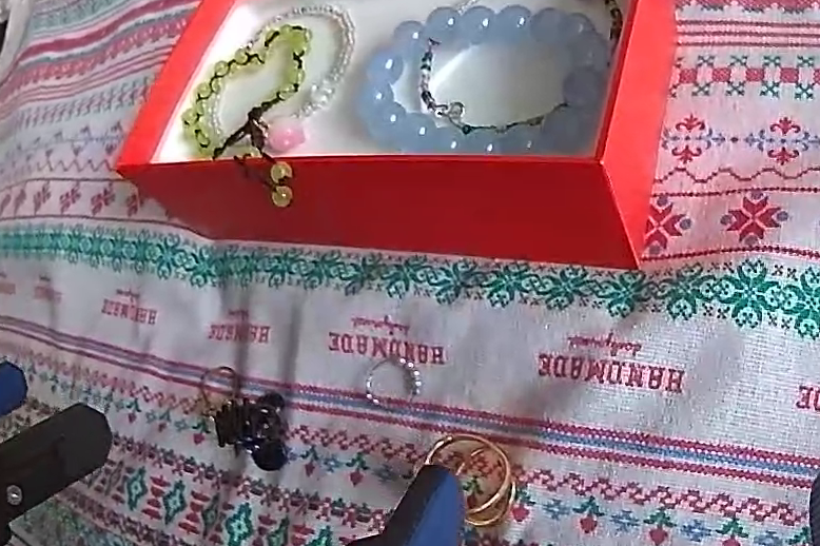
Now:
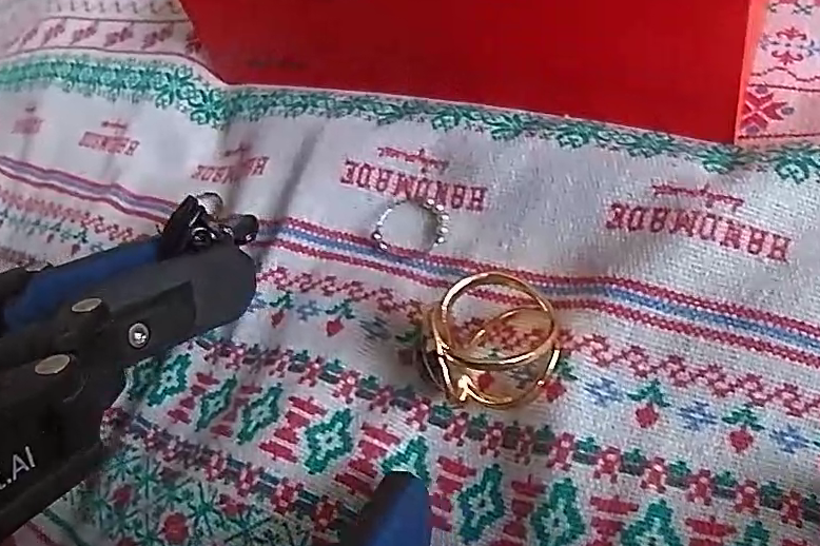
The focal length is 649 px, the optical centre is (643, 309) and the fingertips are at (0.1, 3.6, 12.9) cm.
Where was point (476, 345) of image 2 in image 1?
[461, 473]
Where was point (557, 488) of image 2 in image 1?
out of view
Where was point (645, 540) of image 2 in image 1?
out of view
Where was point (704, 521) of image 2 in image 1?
out of view
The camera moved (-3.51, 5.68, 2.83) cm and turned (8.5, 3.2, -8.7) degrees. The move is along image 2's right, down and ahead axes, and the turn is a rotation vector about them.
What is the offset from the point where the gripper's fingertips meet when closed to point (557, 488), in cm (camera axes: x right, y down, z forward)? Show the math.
In image 1: out of view, so can't triangulate
Depth by eye ≈ 11.8 cm
Right of the camera = (x - centre x) * depth / focal length = (557 - 643) * 11.8 / 649 = -1.6 cm
Down from the camera = (y - centre y) * depth / focal length = (488 - 309) * 11.8 / 649 = 3.3 cm
Offset = (right, down, depth) - fingertips = (-1.6, 3.3, 11.8) - (0.1, 3.6, 12.9) = (-1.7, -0.3, -1.1) cm
If I closed now, would that point be between the fingertips? yes
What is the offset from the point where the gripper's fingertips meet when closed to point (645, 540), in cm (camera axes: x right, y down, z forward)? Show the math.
In image 1: out of view, so can't triangulate
Depth by eye ≈ 11.0 cm
Right of the camera ≈ 0.0 cm
Down from the camera ≈ 4.1 cm
Offset = (right, down, depth) - fingertips = (0.0, 4.1, 11.0) - (0.1, 3.6, 12.9) = (-0.1, 0.5, -1.9) cm
If I closed now, would that point be between the fingertips? yes
